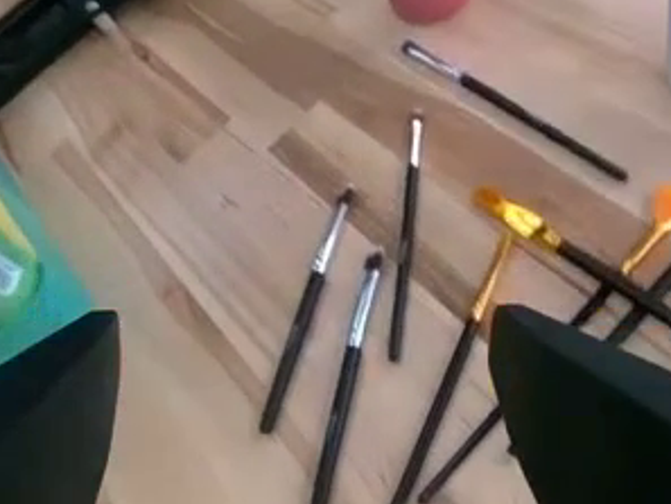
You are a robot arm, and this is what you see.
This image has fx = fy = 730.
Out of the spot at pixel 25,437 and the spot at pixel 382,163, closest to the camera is the spot at pixel 25,437.
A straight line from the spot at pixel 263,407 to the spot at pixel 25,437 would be 11.5 inches long.
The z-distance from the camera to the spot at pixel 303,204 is 15.9 inches.
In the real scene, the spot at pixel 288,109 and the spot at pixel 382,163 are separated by 3.1 inches, point to point.
